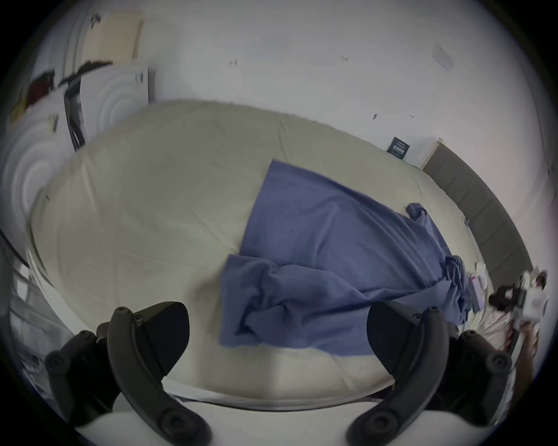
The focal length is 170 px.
From where this photo was taken, how far away is the surface at (260, 116) (centimetres)? Digits only.
66.6
Please report the distance between the lens and the surface at (244, 154). (Unit: centimetres) Digits only.
39.0
is the surface at (403, 183) behind the surface at (395, 256) depth-wise
yes
Could you figure out which of the surface at (262, 109) and the surface at (179, 275) is farther away?
surface at (262, 109)
Need depth of the surface at (288, 195) from the camera. (Unit: centimetres) Digits only.
31.6
